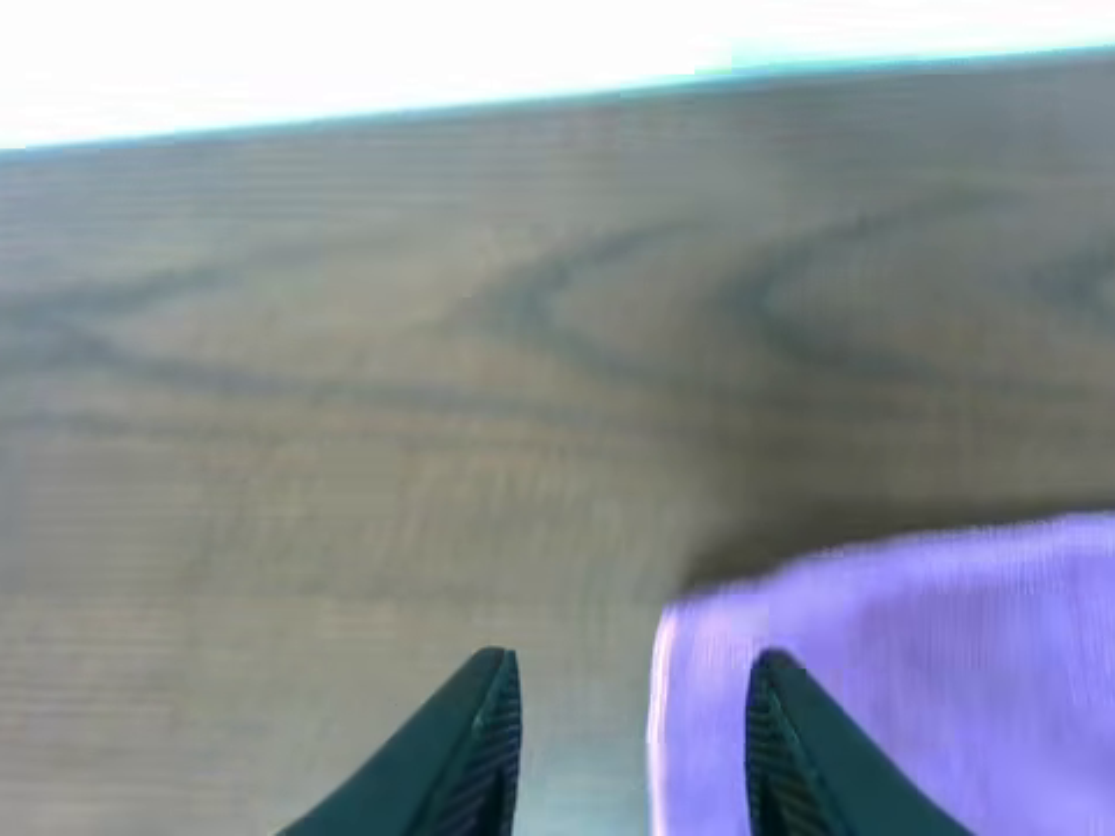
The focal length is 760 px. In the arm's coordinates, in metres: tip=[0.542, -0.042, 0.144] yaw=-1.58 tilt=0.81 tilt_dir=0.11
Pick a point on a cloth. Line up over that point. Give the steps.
Cloth: at (1092, 665)
Going straight down, the gripper lands at: (680, 688)
Error right in the picture ≈ 0.122 m
Error up in the picture ≈ 0.006 m
Picture right, in the arm's axes = (cos(yaw), sin(yaw)) = (cos(-1.58), sin(-1.58)) = (-0.009, -1.000)
Picture up, in the arm's axes = (-sin(yaw), cos(yaw)) = (1.000, -0.009)
Move = error right * picture right + error up * picture up = 0.122 * (-0.009, -1.000) + 0.006 * (1.000, -0.009) = (0.005, -0.122) m
Goal = tip + move = (0.542, -0.042) + (0.005, -0.122) = (0.547, -0.164) m
Length of the move = sqrt(0.005^2 + (-0.122)^2) = 0.122 m
Lined up already (within 0.02 m)? 0.122 >= 0.02, so no
